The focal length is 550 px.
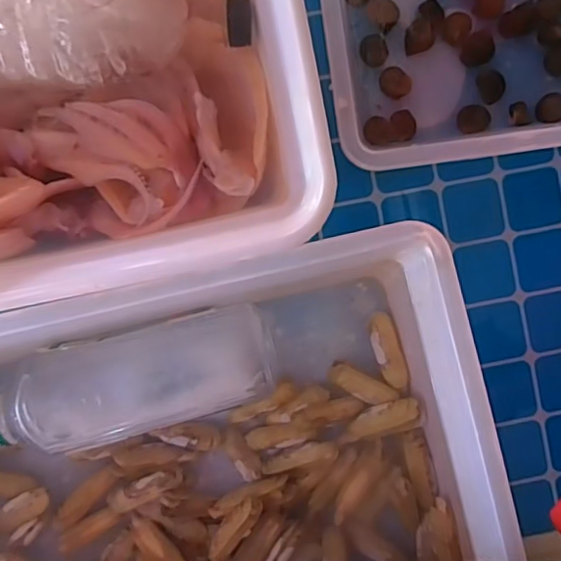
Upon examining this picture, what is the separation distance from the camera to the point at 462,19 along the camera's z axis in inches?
17.53

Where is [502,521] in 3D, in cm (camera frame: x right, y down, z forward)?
(15.3, 16.5, 37.1)

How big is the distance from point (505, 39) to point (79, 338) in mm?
411

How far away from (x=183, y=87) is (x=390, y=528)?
0.364m

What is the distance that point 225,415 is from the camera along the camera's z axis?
438 millimetres

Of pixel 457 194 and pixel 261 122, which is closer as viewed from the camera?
pixel 261 122

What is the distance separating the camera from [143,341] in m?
0.404

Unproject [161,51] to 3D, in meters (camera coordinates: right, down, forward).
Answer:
(-0.068, -0.132, 0.325)

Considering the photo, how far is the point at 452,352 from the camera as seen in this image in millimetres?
376

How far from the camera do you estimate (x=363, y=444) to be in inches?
17.42

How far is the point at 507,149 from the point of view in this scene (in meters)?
0.400

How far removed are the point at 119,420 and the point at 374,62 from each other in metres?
0.337

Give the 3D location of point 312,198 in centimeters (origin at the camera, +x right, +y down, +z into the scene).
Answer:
(1.9, -4.7, 31.8)

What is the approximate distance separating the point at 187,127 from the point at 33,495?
0.987ft

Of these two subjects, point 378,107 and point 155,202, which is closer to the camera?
point 155,202

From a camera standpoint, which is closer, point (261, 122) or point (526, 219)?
point (261, 122)

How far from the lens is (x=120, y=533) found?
0.436 m

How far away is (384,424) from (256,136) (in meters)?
0.240

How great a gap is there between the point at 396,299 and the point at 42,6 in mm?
307

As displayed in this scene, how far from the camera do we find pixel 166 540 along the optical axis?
43.1cm

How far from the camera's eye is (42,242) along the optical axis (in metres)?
0.365
